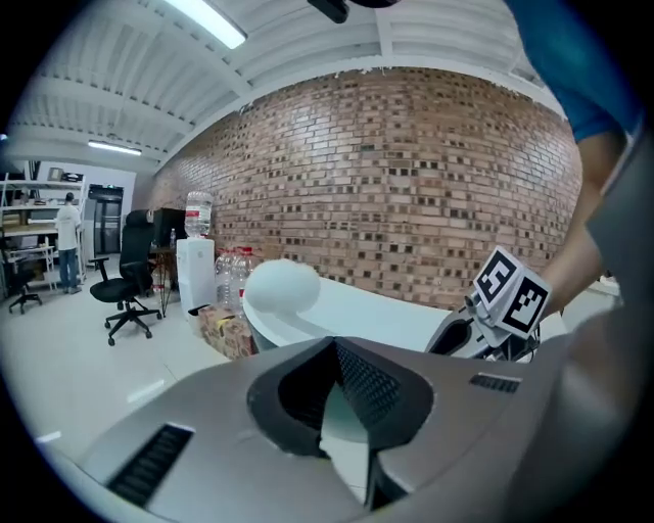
[request] please estimate depth for pixel (308, 214)
In centimetres, please.
[reply] 107.1 cm
[request] What's the camera depth reading for pixel (430, 153)? In centimetres, please.
[reply] 77.5 cm
[request] Give me the depth of the bathtub at pixel (378, 317). In centimetres, please.
[reply] 85.4 cm
[request] distance from camera to pixel (434, 294)? In centimetres, please.
[reply] 85.4 cm
[request] From this vantage point, how far off is pixel (345, 197)? In centimetres, please.
[reply] 97.8 cm
